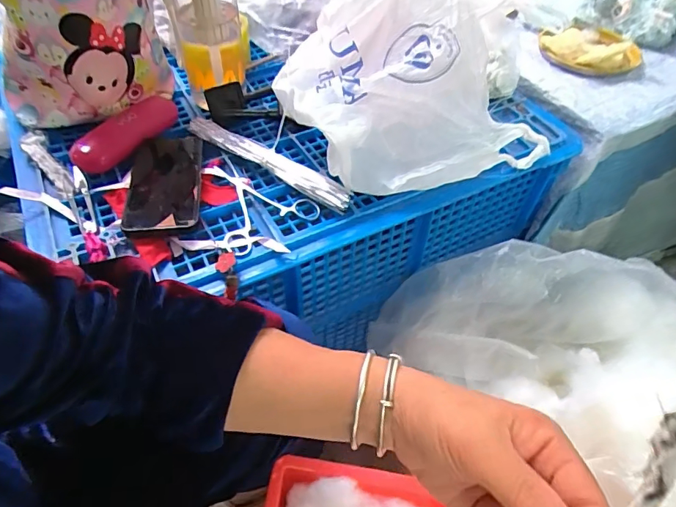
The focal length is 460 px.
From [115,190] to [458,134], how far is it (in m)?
0.39

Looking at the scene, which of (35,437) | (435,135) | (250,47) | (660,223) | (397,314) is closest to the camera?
(35,437)

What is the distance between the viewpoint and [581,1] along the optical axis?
0.79m

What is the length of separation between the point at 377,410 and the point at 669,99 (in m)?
0.64

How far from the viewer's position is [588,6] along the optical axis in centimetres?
76.8

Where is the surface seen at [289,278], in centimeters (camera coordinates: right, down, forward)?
(-5.5, 2.8, 50.8)

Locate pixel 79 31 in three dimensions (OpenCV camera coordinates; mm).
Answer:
(-278, -238, 481)

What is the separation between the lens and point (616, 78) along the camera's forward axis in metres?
0.69

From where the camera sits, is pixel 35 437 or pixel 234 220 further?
pixel 234 220

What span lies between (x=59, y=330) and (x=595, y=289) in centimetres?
58.1

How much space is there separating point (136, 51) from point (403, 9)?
0.31 metres

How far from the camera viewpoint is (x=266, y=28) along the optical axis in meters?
0.66

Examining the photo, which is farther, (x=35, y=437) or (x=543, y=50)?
(x=543, y=50)

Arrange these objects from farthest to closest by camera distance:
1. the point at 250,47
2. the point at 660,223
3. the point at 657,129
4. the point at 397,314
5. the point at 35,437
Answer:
1. the point at 660,223
2. the point at 250,47
3. the point at 657,129
4. the point at 397,314
5. the point at 35,437

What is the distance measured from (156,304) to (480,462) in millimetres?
237

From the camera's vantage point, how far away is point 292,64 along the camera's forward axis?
0.55m

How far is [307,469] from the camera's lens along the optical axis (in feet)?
1.43

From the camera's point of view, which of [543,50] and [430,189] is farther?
[543,50]

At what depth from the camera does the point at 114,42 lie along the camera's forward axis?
0.51 metres

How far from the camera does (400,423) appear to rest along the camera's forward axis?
27.6cm

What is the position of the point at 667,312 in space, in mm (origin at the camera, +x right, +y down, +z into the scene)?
(392, 71, 577)

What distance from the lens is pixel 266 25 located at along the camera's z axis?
2.147 ft

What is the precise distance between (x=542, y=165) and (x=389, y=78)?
0.754 ft
